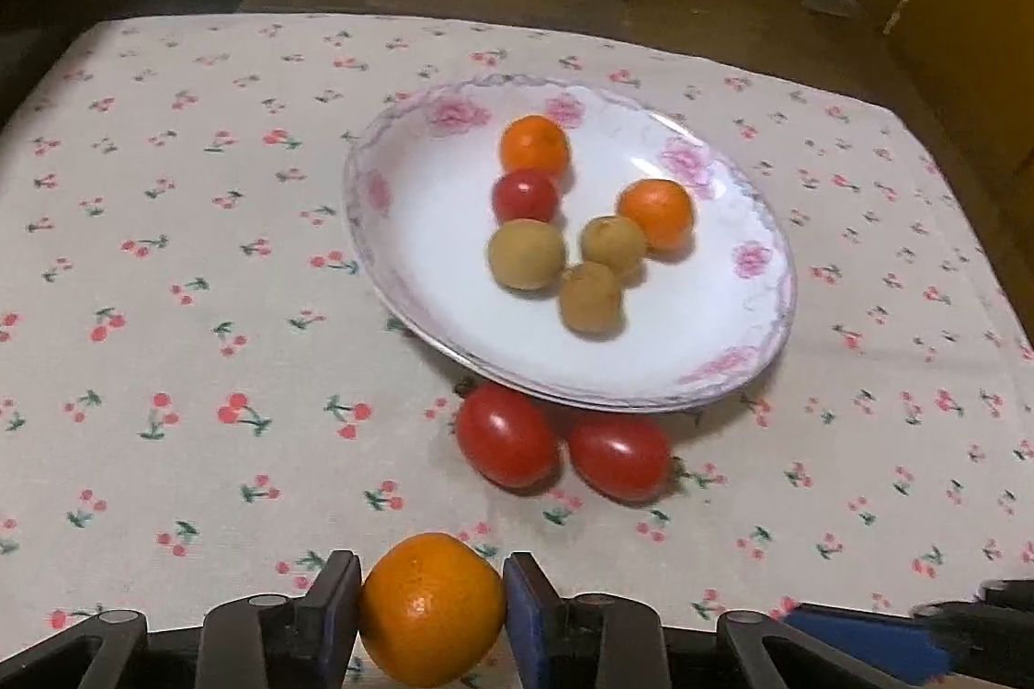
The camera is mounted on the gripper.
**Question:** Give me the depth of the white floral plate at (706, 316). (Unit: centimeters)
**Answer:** Approximately 26.8 cm.

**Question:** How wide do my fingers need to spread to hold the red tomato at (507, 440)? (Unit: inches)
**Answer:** Approximately 1.1 in.

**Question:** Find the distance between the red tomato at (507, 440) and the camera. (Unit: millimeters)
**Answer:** Approximately 213 mm.

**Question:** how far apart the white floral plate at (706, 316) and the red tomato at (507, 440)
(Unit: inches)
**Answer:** Approximately 4.6 in.

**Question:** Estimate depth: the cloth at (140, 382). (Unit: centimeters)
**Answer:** Approximately 23.2 cm.

